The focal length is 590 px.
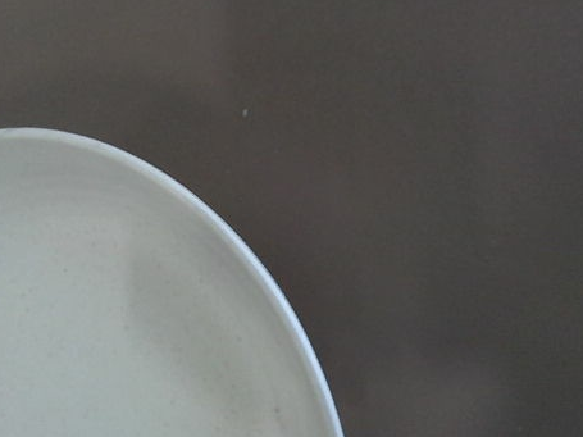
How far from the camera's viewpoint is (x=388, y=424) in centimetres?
19.9

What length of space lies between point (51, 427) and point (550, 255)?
0.187m

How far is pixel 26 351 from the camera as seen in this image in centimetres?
22.6

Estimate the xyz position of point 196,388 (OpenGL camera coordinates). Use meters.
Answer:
(-0.033, -0.059, -0.208)

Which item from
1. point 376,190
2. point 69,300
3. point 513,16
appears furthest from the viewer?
point 69,300

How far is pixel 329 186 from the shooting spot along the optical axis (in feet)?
0.652

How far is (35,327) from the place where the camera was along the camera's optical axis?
224 mm

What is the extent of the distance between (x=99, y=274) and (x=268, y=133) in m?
0.078

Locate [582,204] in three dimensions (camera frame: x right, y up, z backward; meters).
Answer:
(0.084, 0.004, -0.171)

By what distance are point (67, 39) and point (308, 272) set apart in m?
0.132

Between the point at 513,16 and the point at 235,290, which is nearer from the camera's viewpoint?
the point at 513,16

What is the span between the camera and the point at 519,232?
178 mm

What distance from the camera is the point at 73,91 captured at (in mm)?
232

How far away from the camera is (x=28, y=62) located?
239 millimetres

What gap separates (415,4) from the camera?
18.3 cm

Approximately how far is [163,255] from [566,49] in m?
0.143

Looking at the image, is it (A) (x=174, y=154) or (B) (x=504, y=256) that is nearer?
(B) (x=504, y=256)

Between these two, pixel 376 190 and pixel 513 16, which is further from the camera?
pixel 376 190

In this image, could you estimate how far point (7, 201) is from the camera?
213mm

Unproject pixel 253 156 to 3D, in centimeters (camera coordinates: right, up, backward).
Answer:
(-1.4, 2.2, -20.8)

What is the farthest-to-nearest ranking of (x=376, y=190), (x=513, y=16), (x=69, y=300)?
(x=69, y=300), (x=376, y=190), (x=513, y=16)

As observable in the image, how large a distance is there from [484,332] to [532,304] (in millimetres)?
17

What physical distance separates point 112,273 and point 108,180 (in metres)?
0.034
